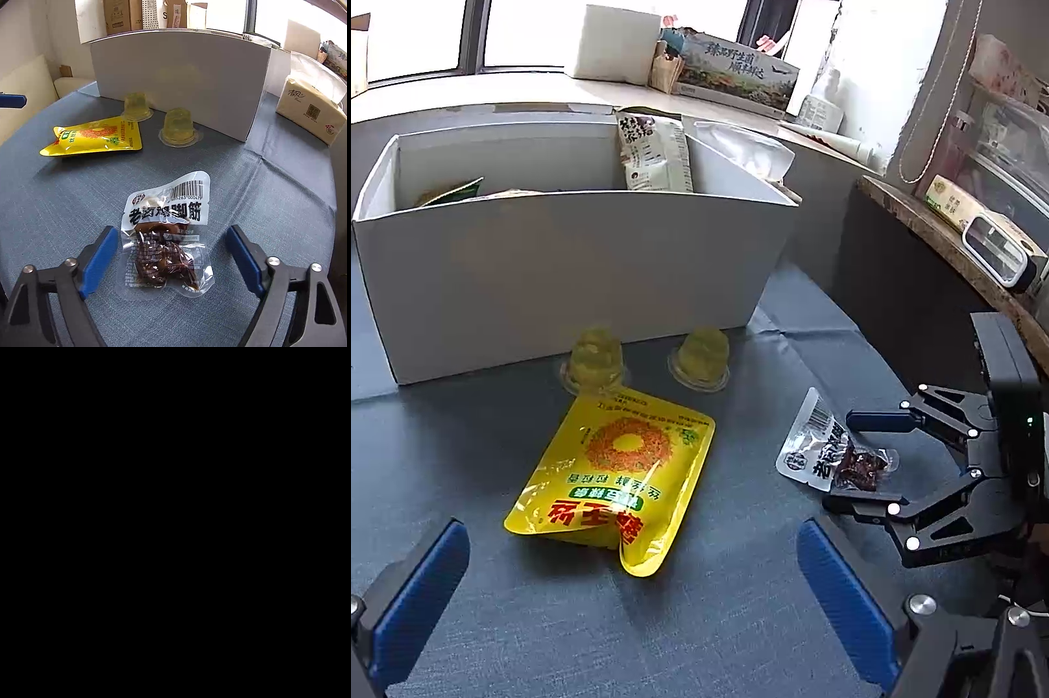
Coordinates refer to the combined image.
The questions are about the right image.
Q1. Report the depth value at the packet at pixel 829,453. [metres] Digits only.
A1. 0.252

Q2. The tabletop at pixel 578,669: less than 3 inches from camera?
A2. No.

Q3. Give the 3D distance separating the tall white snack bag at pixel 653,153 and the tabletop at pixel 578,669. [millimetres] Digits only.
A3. 399

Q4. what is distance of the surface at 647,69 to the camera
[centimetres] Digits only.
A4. 69.6

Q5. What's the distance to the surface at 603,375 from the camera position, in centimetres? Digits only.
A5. 24.7

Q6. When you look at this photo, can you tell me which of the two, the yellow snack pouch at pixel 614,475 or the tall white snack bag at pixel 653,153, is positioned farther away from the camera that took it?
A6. tall white snack bag

